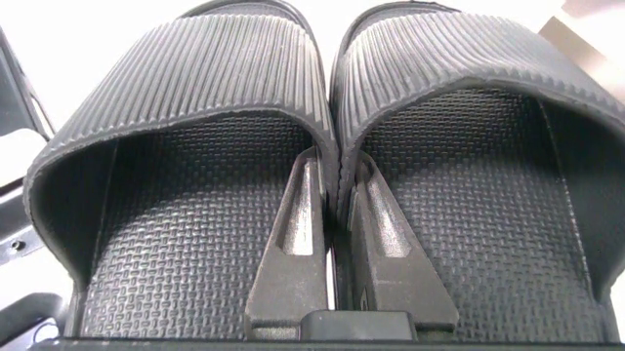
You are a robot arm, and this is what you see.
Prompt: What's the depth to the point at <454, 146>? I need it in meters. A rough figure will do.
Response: around 0.14 meters

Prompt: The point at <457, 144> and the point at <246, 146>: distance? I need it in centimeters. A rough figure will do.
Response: around 9 centimeters

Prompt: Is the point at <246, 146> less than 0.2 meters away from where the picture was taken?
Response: yep

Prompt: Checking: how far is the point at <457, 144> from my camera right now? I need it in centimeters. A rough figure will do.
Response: around 14 centimeters

